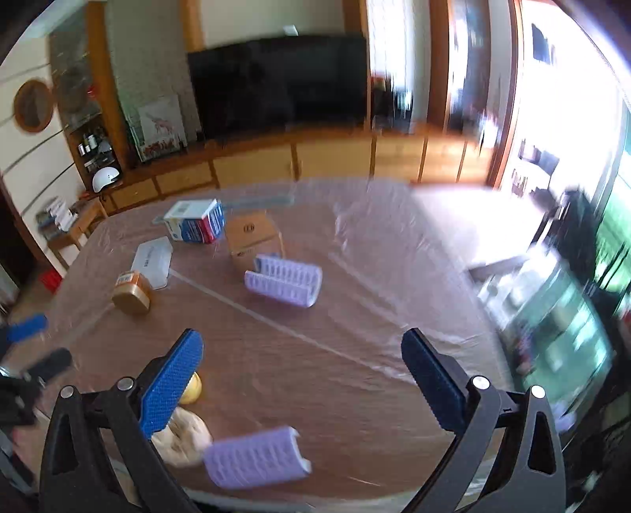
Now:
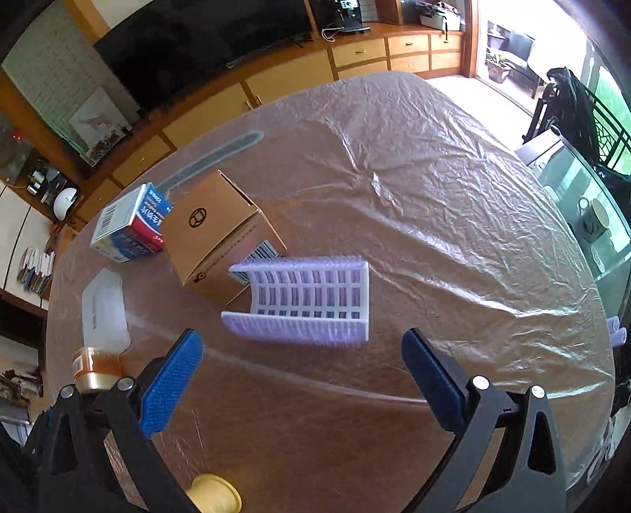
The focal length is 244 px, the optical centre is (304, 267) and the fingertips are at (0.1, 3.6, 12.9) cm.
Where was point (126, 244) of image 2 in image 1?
[190, 228]
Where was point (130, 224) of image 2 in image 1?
[202, 218]
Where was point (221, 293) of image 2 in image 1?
[246, 266]
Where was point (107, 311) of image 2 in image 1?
[160, 261]
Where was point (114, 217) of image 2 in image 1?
[189, 209]
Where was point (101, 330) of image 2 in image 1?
[150, 269]
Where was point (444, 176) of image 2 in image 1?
[386, 252]
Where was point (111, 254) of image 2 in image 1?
[173, 231]
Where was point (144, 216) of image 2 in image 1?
[210, 218]
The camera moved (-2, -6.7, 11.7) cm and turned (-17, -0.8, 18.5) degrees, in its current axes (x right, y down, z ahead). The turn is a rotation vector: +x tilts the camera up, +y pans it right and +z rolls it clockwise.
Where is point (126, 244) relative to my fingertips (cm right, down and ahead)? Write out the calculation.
Same point in image 1: (190, 228)
Lens distortion: too large to triangulate
Depth ~ 17.2 cm
Right of the camera ~ -15.7 cm
Down from the camera ~ -2.0 cm
From the fingertips = (right, down, depth) - fingertips = (-15.7, -2.0, 17.2) - (0.1, 3.6, 12.9) = (-15.8, -5.6, 4.3) cm
Is that point where the fingertips would close? no
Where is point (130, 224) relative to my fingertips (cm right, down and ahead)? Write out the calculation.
Same point in image 1: (202, 218)
Lens distortion: too large to triangulate
Depth ~ 15.2 cm
Right of the camera ~ -13.5 cm
Down from the camera ~ -3.3 cm
From the fingertips = (right, down, depth) - fingertips = (-13.5, -3.3, 15.2) - (0.1, 3.6, 12.9) = (-13.6, -6.9, 2.3) cm
Is that point where the fingertips would close? no
